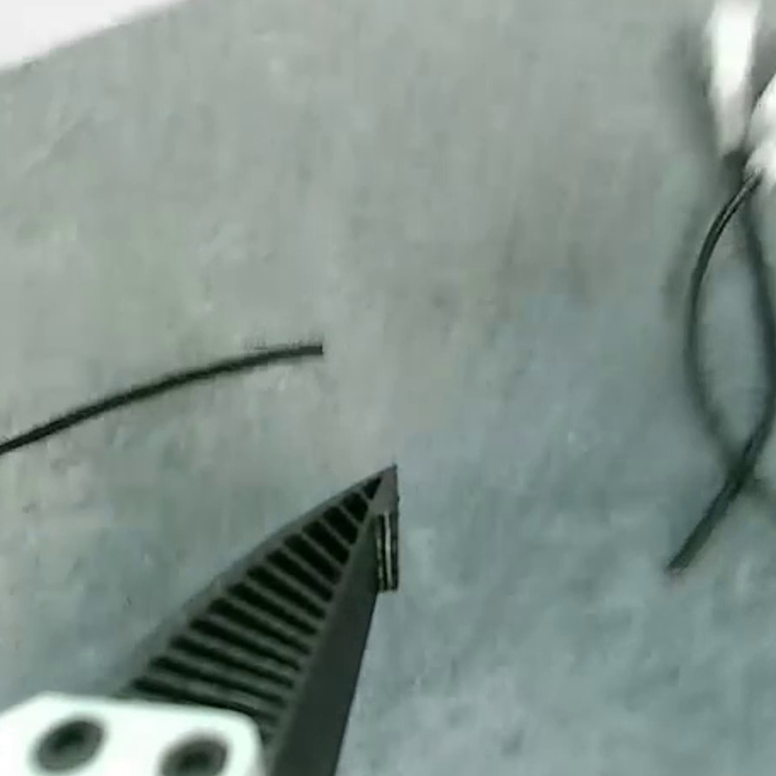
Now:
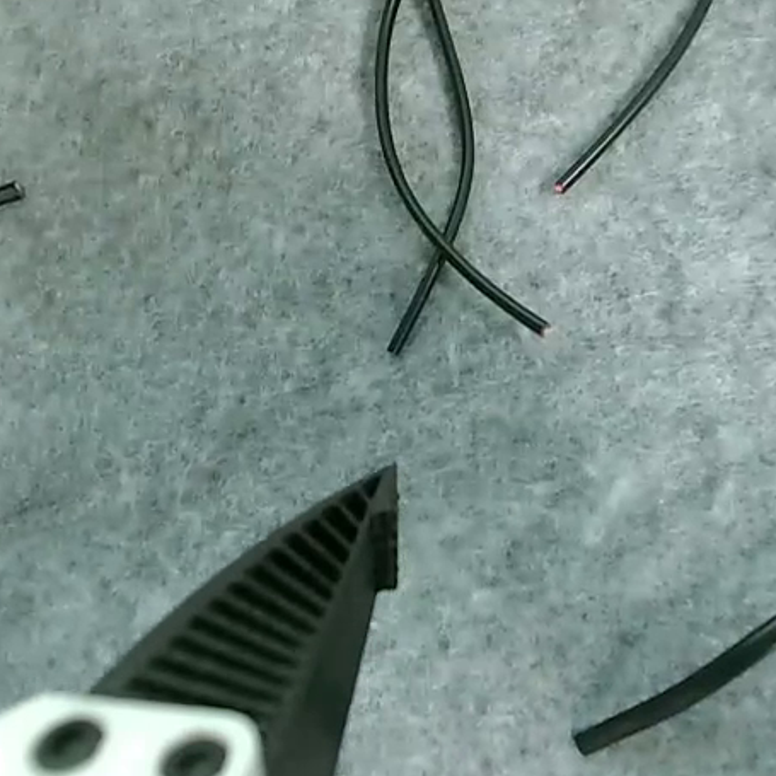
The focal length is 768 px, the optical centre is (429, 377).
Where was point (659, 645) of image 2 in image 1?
out of view
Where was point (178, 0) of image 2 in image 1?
[499, 209]
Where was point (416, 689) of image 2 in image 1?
out of view
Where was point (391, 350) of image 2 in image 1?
[674, 566]
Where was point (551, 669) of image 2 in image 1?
out of view
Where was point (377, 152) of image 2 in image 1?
[677, 365]
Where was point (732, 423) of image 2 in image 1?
out of view
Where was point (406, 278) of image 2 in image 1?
[696, 494]
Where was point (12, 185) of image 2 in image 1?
[319, 346]
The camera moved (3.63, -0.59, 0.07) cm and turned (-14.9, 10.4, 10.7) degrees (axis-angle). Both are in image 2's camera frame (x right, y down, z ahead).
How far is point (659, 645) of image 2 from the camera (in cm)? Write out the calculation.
Same point in image 1: out of view, so can't triangulate
Depth by eye ~ 17.9 cm
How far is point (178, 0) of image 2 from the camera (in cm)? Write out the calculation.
Same point in image 1: (499, 209)
Lens distortion: small
With the camera's turn undone = (499, 209) rotated by (14.9, -10.4, -10.7) degrees = (303, -17)
Disparity in x = 303 - 178 = 125 px
Pixels from centre = 303 - 429 = -126 px
Depth = (focal length * move right - pixels from centre * move ahead) / disparity = (768 * 3.63 - (-126) * 0.07) / 125 = (2787.84 - (-8.82)) / 125 = 2796.66 / 125 = 22.4 cm
